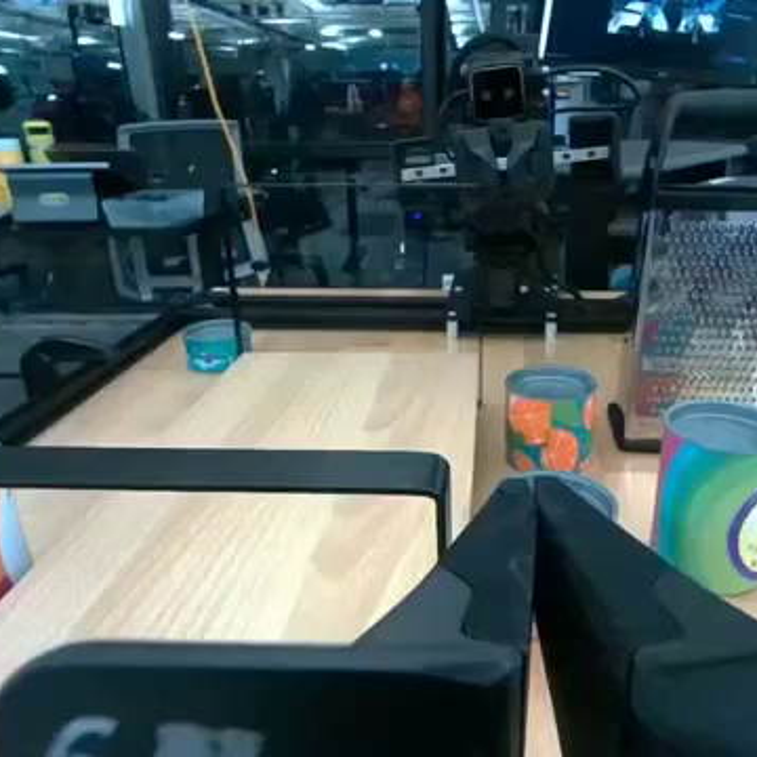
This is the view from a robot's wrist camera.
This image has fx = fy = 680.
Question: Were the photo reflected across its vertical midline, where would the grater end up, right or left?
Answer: left

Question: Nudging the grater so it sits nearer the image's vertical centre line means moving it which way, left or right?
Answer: left

